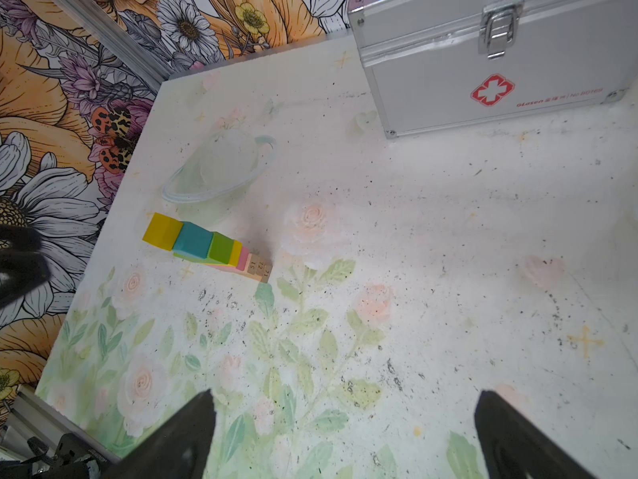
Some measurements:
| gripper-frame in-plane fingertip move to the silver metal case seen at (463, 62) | right 0.12 m, then up 0.13 m |
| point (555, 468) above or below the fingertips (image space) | below |
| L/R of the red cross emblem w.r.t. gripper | right |
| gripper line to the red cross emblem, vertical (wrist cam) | up 0.11 m |
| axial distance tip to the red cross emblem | 0.26 m |
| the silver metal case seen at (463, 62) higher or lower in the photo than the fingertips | higher |
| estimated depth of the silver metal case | 0.26 m |
